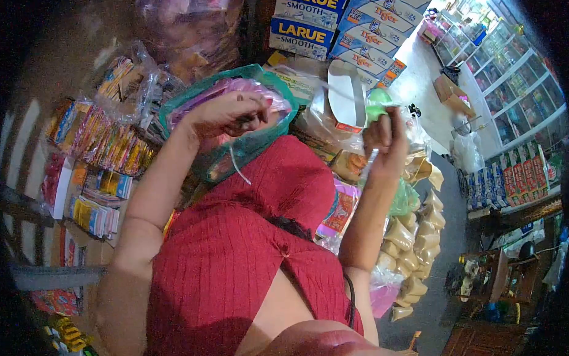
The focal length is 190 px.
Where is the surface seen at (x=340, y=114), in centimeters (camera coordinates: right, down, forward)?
(17.2, -19.8, 54.6)

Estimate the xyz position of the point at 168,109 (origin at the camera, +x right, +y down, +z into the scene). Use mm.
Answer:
(-304, -180, 404)

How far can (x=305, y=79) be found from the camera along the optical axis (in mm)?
607

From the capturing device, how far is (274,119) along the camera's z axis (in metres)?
0.407

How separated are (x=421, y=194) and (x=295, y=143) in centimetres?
107.0

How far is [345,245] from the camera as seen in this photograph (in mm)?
358

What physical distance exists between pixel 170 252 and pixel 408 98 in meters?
2.165

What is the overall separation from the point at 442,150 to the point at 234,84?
204.8 centimetres

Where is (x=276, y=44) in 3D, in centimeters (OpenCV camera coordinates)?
(-3.4, -53.3, 61.4)

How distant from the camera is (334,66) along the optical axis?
609mm

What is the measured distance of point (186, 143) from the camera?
0.256m

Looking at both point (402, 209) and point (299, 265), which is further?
point (402, 209)

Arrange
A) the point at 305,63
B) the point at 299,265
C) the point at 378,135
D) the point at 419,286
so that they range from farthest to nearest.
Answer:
1. the point at 419,286
2. the point at 305,63
3. the point at 378,135
4. the point at 299,265

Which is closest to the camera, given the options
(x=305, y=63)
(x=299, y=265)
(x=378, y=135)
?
(x=299, y=265)

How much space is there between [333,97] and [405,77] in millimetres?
1828

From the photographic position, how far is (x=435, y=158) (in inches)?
53.43

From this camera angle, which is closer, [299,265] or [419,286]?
[299,265]

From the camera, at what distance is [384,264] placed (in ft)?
2.666

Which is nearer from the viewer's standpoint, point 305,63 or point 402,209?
point 305,63

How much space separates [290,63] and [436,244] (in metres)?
1.136

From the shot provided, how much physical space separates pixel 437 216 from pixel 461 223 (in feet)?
2.083

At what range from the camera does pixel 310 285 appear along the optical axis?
0.607 feet

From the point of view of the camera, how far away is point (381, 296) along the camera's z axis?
0.738 m
